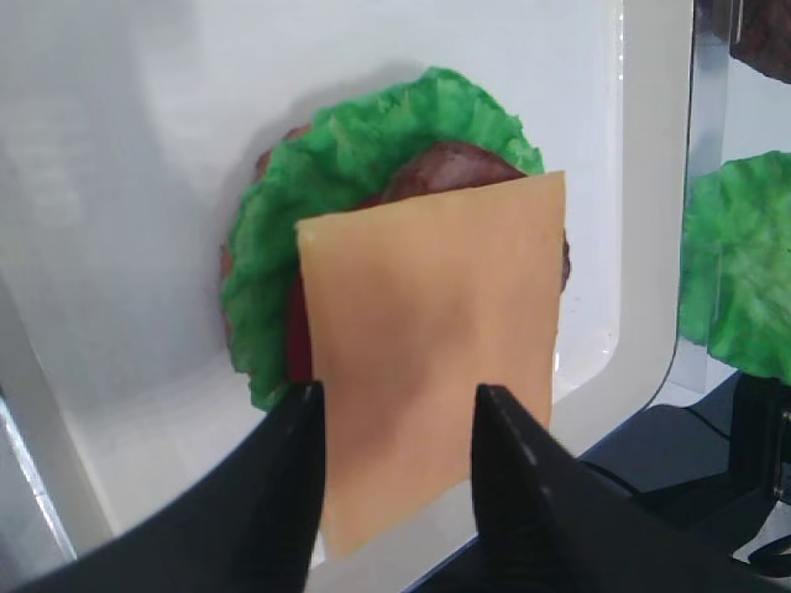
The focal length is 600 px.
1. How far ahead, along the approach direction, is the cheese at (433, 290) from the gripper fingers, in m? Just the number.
0.031
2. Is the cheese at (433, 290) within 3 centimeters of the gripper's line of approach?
yes
